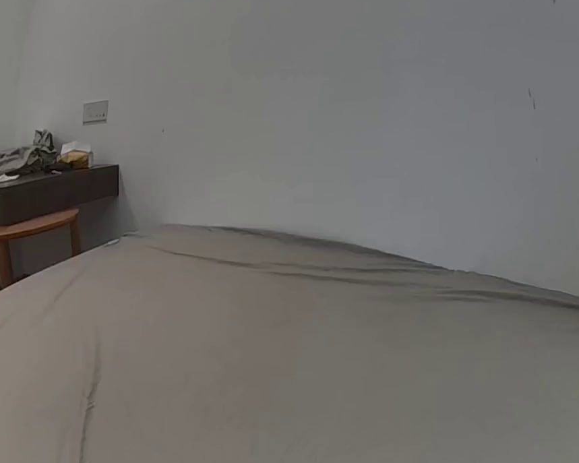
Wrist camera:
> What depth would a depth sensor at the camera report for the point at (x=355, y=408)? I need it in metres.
~0.52 m.
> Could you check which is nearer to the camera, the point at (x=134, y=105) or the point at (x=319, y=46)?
The point at (x=319, y=46).
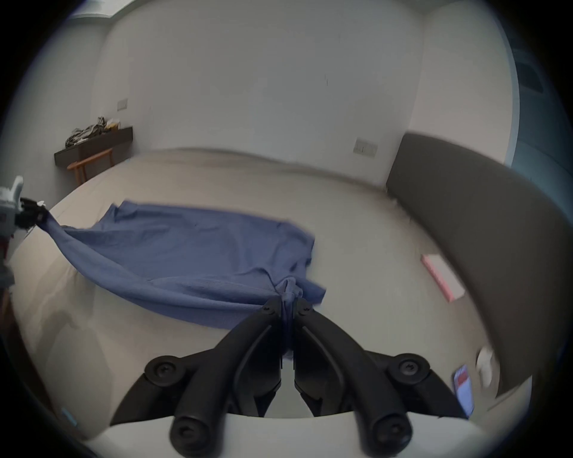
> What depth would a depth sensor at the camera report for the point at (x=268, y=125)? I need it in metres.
~1.02 m.
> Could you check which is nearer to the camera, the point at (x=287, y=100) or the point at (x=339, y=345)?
The point at (x=339, y=345).
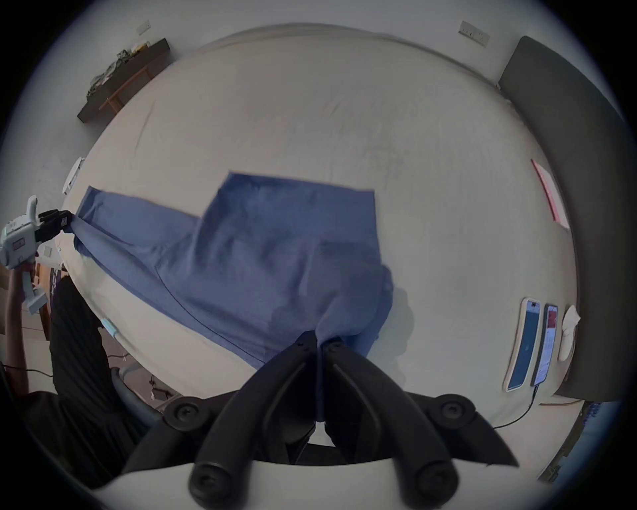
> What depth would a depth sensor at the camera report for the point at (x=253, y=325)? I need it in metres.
~0.20 m.
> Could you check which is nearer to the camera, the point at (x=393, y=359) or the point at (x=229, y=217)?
The point at (x=393, y=359).
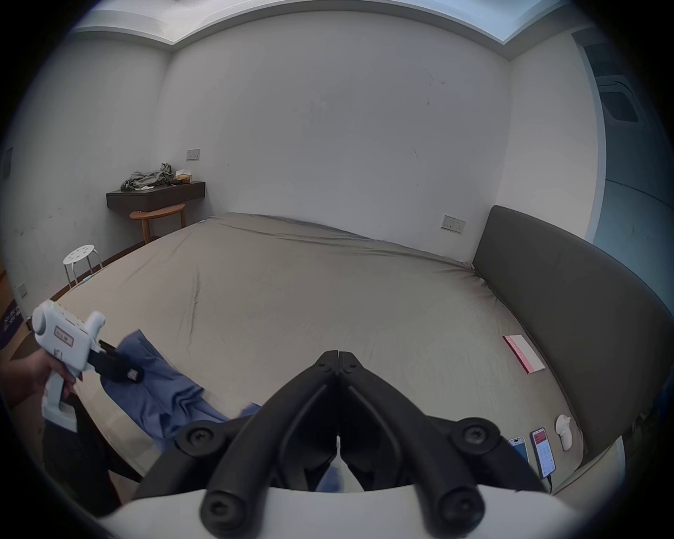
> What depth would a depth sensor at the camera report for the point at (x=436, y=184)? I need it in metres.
~1.16 m.
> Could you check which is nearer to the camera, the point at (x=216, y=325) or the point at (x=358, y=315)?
The point at (x=216, y=325).
